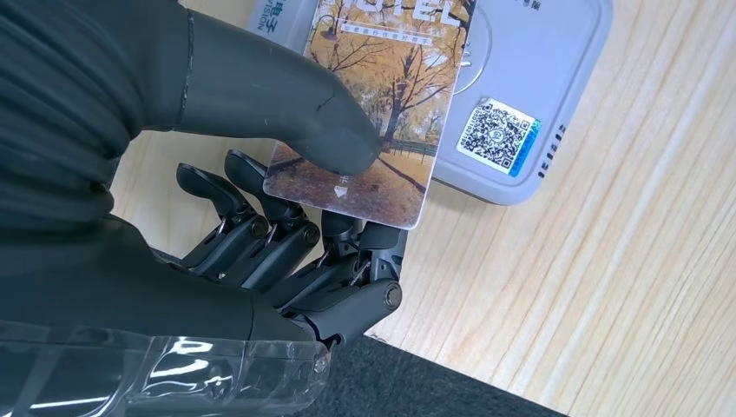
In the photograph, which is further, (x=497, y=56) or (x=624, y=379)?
(x=624, y=379)

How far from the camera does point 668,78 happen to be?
16.4cm

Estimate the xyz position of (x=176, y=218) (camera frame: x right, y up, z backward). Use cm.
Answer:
(-9.1, -0.2, -17.8)

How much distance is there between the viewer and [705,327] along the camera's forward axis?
0.18 meters

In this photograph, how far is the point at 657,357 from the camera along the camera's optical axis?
17.8cm

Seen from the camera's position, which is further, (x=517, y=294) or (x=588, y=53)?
(x=517, y=294)

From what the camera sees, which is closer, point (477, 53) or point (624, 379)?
point (477, 53)

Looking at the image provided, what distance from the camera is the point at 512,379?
181 millimetres

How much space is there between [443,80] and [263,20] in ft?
0.24

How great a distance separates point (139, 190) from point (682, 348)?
0.887 ft

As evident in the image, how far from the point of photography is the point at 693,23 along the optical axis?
162 millimetres

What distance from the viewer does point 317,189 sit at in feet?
0.41

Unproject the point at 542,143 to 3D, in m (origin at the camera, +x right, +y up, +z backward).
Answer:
(0.066, 0.026, -0.141)

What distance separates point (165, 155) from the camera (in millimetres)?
175

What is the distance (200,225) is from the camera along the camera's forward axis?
17.8cm

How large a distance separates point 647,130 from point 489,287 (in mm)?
100

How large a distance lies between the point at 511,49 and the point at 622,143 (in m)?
0.07
